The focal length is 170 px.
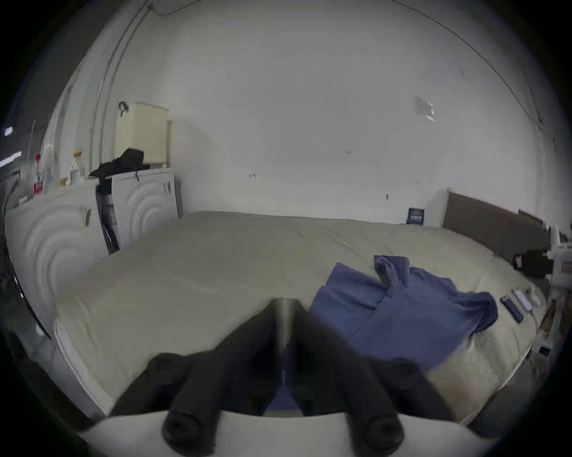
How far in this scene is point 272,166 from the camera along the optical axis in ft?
3.59

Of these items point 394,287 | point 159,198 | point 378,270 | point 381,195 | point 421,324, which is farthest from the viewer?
point 381,195

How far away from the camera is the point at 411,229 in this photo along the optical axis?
93.3cm

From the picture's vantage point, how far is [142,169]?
2.447ft

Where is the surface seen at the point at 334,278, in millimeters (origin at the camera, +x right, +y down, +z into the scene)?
(134, 138, 451)

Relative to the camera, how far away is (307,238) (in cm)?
74.5

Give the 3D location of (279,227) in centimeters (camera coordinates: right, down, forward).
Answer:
(-3.4, -1.1, 87.5)

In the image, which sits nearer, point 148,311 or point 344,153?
point 148,311

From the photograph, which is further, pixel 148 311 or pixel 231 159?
pixel 231 159

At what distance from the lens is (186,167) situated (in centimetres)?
113.5

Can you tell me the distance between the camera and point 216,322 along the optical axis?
0.970 feet

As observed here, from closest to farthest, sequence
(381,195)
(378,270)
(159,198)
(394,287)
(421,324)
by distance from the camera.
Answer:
(421,324) < (394,287) < (378,270) < (159,198) < (381,195)

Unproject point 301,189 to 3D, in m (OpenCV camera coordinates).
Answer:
(0.104, -0.274, 1.127)

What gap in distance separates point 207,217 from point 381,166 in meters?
1.24

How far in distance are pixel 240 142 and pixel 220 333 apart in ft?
3.74

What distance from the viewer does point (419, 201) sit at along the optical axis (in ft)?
3.50

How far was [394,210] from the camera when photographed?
3.664 feet

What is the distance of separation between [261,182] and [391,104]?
1.15 meters

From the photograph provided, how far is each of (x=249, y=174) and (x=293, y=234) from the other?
1.972 ft

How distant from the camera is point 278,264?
20.51 inches

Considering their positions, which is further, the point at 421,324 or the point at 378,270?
the point at 378,270

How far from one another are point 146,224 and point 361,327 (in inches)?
45.44

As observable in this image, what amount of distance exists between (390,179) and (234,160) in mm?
1139
